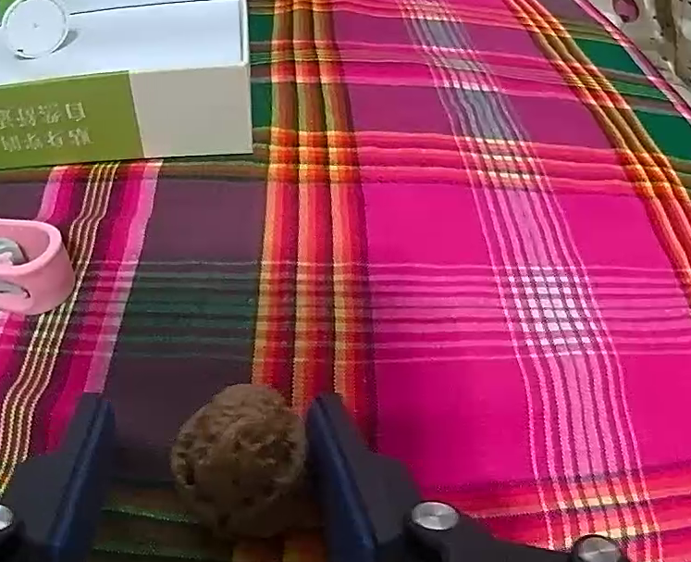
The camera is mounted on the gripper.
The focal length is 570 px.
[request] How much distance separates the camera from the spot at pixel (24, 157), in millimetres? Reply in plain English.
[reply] The spot at pixel (24, 157) appears at a camera distance of 173 millimetres.
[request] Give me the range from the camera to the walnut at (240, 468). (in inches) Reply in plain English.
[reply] Looking through the camera, the walnut at (240, 468) is about 4 inches away.
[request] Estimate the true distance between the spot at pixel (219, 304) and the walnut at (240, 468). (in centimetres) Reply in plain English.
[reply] As the crow flies, the spot at pixel (219, 304) to the walnut at (240, 468) is 6 centimetres.
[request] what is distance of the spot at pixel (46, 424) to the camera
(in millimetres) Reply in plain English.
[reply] In camera coordinates, the spot at pixel (46, 424) has a depth of 121 millimetres.
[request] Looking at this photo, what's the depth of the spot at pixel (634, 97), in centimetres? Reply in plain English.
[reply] Along the camera's viewing axis, the spot at pixel (634, 97) is 25 centimetres out.
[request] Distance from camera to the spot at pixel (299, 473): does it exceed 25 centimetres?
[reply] No.
